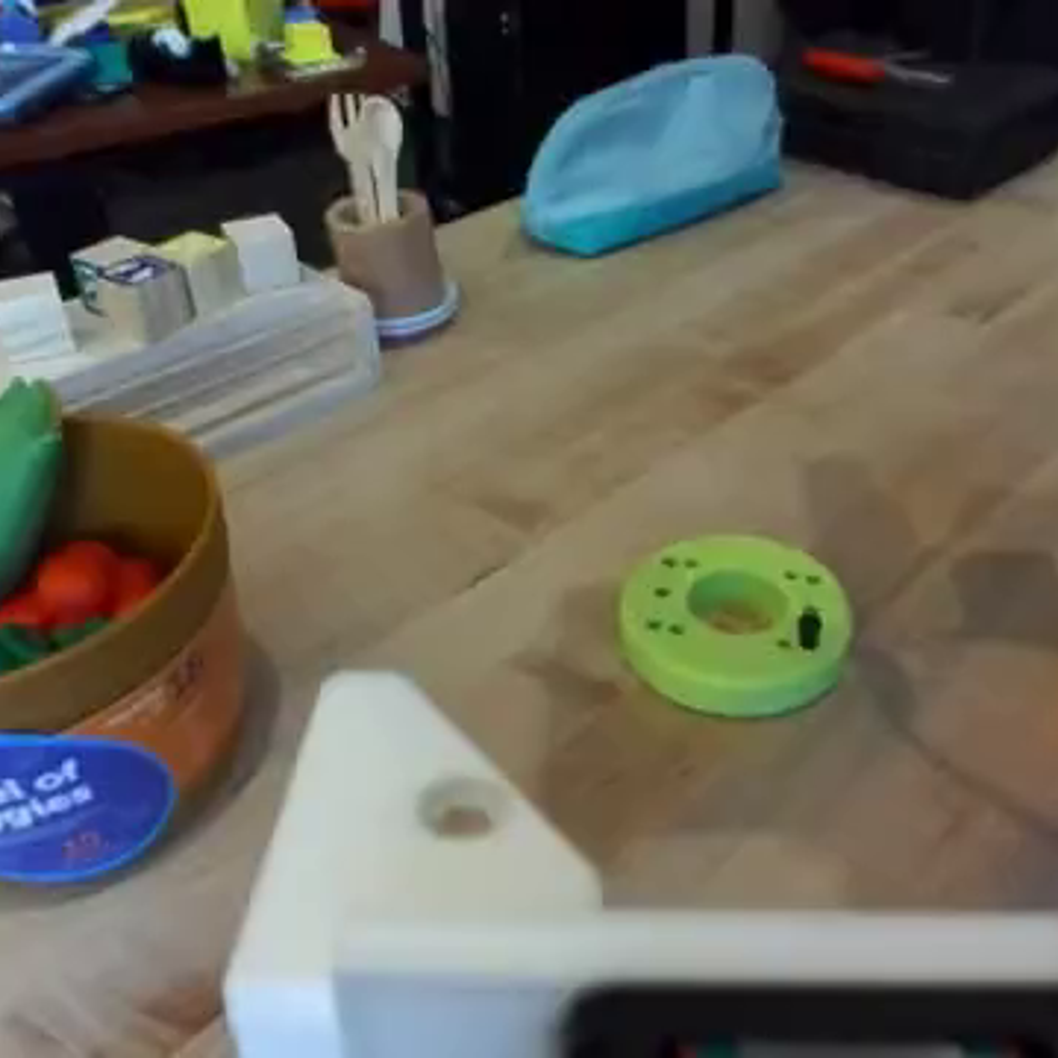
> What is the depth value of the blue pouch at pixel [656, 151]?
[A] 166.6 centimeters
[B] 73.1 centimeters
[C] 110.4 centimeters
B
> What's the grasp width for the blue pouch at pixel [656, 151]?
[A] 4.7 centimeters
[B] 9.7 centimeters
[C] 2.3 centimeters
B
